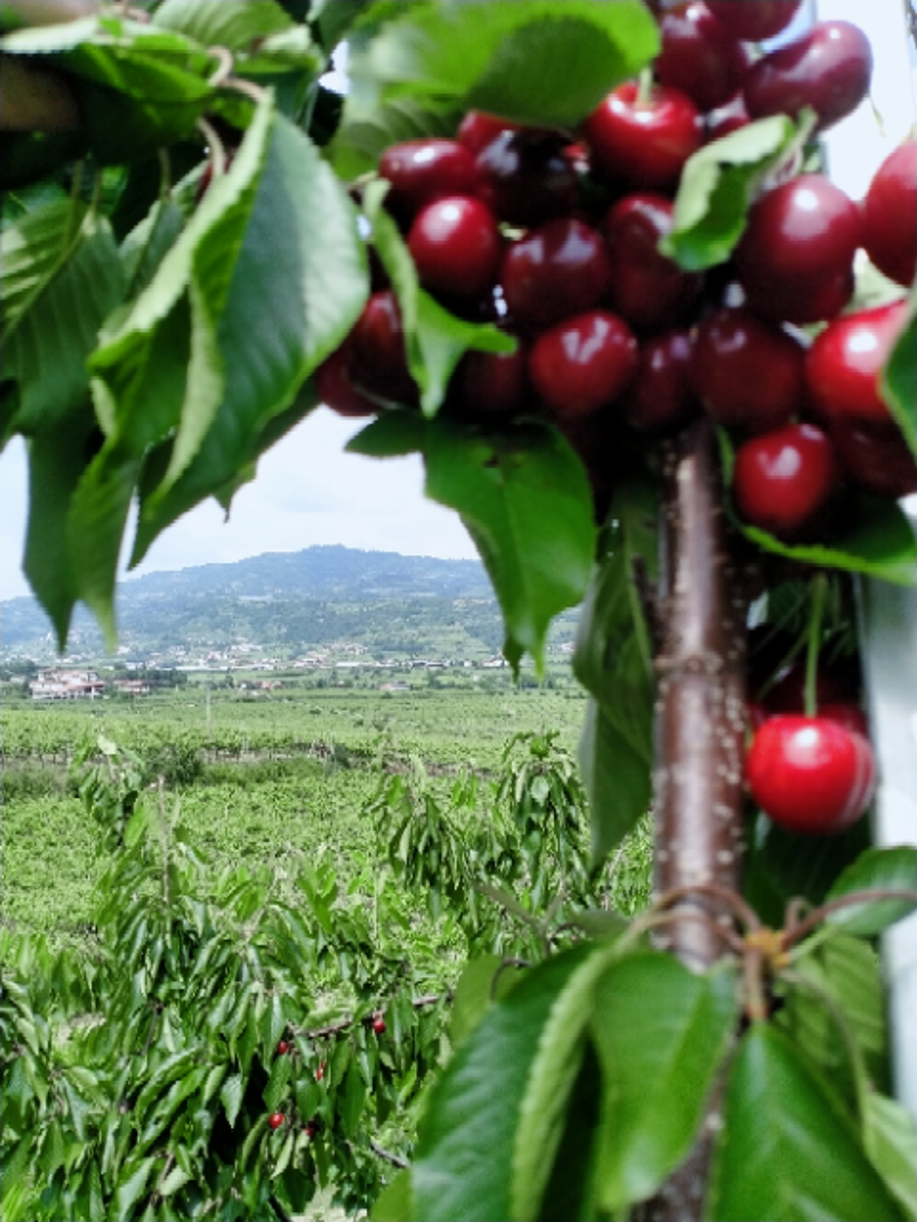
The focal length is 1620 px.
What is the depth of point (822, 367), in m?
0.308
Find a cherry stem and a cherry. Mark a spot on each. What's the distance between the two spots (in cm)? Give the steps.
Cherry stem: pixel (814, 642), depth: about 32.0 cm
Cherry: pixel (799, 251), depth: about 30.4 cm
Difference across the image: about 7.4 cm
Depth difference = 32.0 - 30.4 = 1.6 cm
Total distance = sqrt(difference across the image^2 + depth difference^2) = sqrt(7.4^2 + 1.6^2) = 7.6 cm
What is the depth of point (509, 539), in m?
0.320
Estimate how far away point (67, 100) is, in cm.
31.9
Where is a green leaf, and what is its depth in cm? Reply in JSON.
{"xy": [656, 1068], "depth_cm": 27.1}
